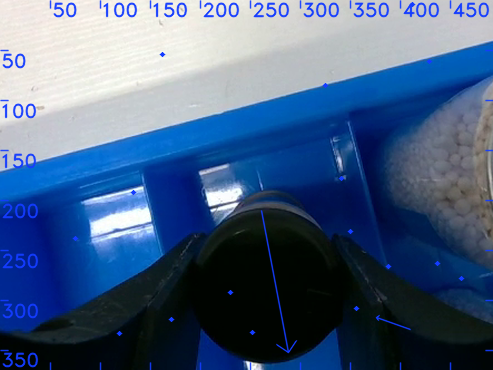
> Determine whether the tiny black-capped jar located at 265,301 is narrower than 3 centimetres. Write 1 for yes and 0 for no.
0
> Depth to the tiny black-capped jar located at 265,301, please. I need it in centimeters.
11.5 centimetres.
